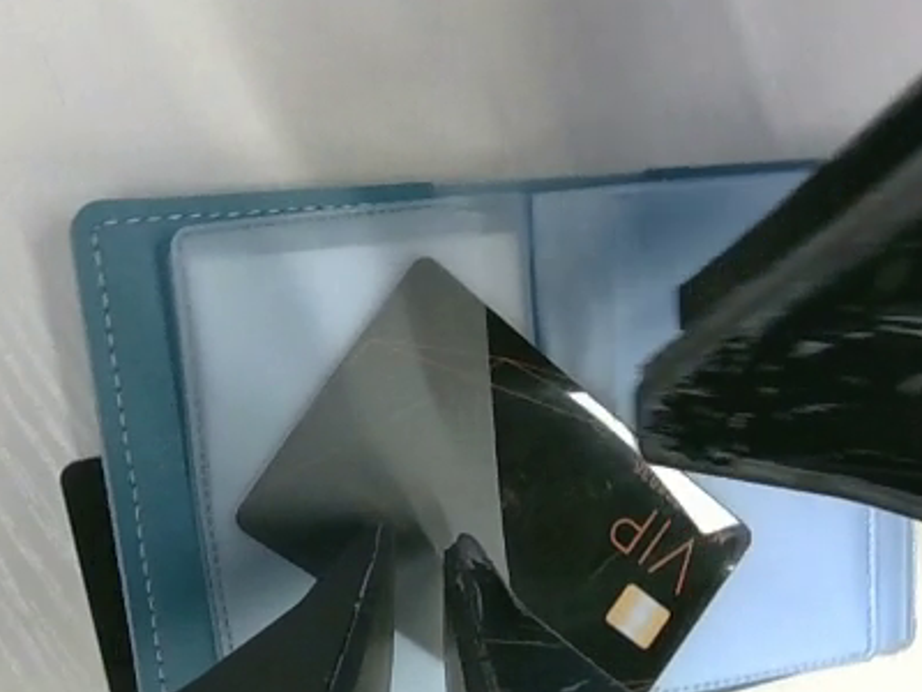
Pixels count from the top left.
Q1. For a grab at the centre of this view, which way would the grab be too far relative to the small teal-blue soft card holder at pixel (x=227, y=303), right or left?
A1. Right.

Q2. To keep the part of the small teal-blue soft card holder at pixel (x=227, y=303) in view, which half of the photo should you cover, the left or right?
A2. Right.

